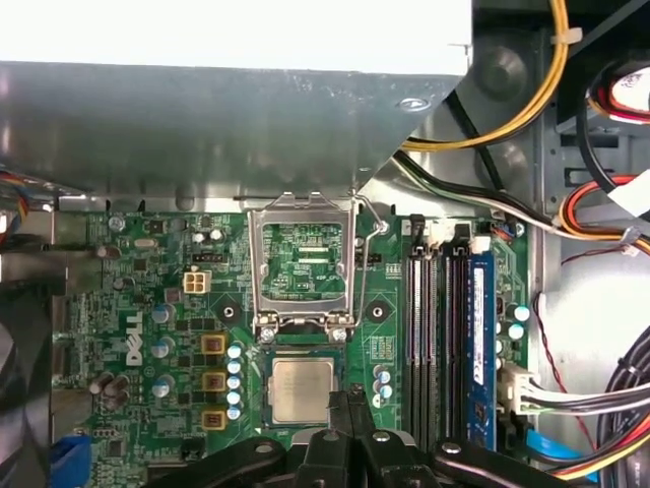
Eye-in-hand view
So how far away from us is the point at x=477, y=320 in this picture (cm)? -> 19.0 cm
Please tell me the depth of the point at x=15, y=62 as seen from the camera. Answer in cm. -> 6.3 cm
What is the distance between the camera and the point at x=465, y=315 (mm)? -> 203 mm
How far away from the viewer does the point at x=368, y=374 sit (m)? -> 0.207 m
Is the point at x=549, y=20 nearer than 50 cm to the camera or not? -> Yes
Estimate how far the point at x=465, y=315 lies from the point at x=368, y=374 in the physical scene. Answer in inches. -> 2.3 in
